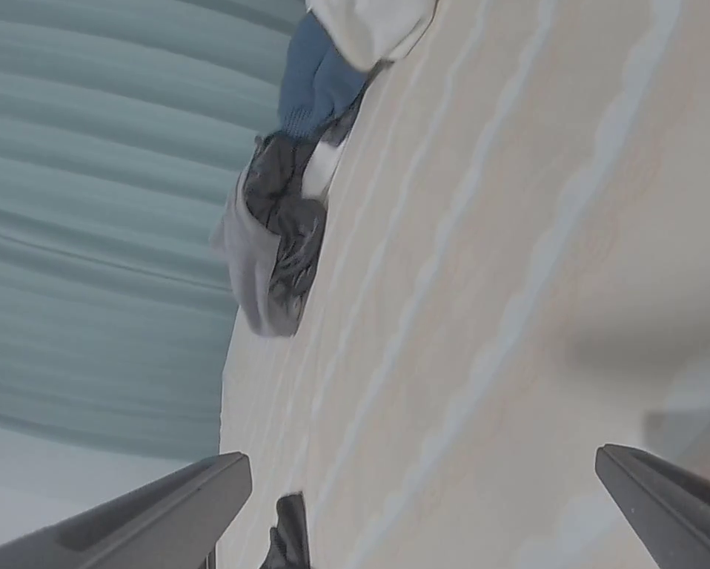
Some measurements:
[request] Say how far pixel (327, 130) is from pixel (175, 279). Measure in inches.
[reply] approximately 63.0 inches
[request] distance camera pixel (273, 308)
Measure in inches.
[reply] approximately 18.9 inches
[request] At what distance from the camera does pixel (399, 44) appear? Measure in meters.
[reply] approximately 0.331 meters
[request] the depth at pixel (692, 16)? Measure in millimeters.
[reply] approximately 79 millimeters
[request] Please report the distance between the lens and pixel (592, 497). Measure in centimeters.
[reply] approximately 9.6 centimeters
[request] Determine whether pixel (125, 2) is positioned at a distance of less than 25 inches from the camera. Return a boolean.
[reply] false
